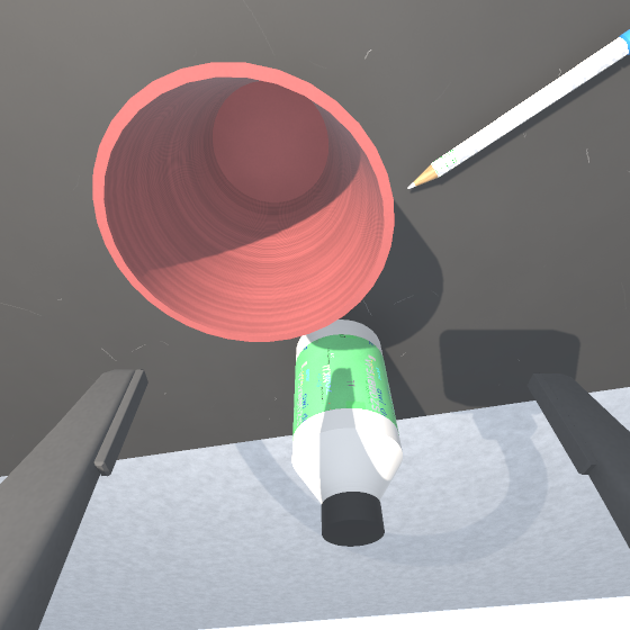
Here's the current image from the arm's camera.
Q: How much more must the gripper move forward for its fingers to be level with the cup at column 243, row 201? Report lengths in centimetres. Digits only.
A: 13.4
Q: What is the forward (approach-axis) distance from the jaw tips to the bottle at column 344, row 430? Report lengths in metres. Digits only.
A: 0.058
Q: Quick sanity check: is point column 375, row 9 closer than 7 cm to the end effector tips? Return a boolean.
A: false
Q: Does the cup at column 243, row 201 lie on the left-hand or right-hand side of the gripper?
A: left
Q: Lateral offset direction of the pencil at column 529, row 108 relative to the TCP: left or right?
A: right
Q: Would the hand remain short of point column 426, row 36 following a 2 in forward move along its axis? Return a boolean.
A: true
